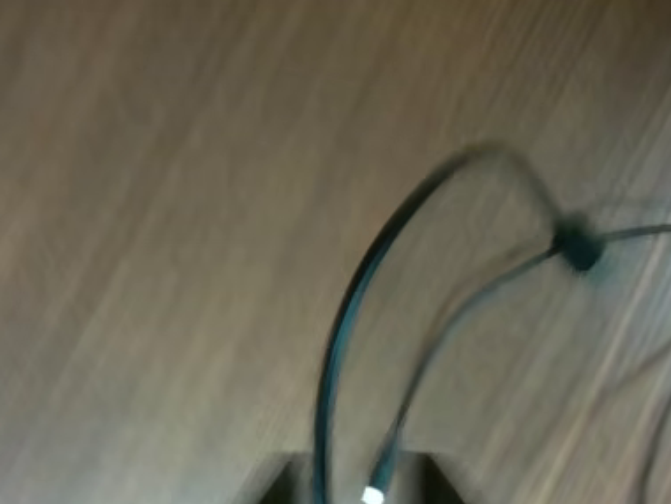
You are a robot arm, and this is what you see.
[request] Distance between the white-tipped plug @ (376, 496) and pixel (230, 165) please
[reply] About 20 centimeters
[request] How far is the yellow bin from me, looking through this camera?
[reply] Yellow bin not found
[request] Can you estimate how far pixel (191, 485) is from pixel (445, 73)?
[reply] About 26 centimeters
